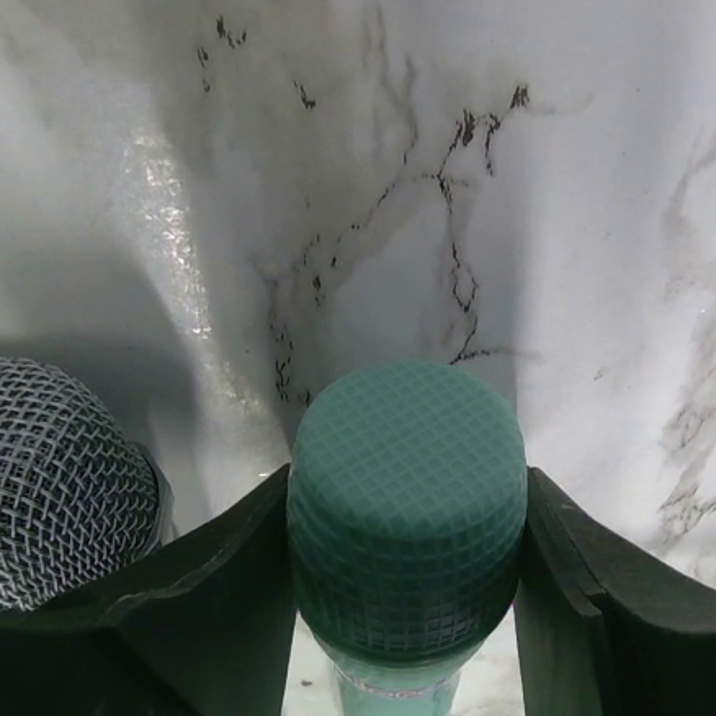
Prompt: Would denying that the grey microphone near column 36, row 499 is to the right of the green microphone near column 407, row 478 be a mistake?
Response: No.

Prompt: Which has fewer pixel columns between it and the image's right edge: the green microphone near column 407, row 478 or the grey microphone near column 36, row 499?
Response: The green microphone.

